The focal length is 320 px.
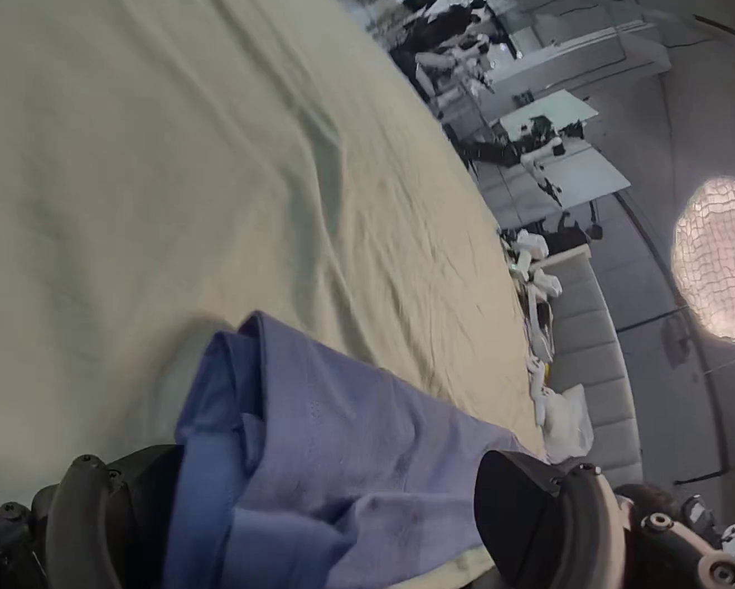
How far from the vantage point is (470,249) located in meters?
0.566

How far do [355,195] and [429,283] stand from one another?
4.92 inches

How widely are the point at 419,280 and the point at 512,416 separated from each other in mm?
378

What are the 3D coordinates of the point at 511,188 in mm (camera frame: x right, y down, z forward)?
(1677, -1229, 3334)

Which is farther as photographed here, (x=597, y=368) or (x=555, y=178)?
(x=555, y=178)

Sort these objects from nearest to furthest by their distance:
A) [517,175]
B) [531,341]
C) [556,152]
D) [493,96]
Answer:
[531,341], [556,152], [517,175], [493,96]

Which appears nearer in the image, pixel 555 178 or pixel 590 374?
pixel 590 374

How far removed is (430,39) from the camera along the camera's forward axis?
140.37 inches

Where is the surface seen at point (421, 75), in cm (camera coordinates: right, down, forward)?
(69.7, -264.3, 321.6)

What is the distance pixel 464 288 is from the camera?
17.27 inches

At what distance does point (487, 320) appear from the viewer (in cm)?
51.0

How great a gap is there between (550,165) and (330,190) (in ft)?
12.616

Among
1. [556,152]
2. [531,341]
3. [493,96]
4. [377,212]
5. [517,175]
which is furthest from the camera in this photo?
[493,96]

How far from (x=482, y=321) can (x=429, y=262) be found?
0.628 feet

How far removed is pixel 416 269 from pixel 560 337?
1.168m

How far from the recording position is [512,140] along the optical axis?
8.631 ft

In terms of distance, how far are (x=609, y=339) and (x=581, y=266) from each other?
397 millimetres

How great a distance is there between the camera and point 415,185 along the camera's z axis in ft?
1.318

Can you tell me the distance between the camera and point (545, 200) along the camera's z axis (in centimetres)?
283.4

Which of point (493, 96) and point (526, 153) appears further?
point (493, 96)

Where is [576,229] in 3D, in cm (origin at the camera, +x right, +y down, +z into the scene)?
(312.2, -99.6, 401.8)

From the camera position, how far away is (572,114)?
3.000 metres

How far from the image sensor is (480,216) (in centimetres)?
87.1
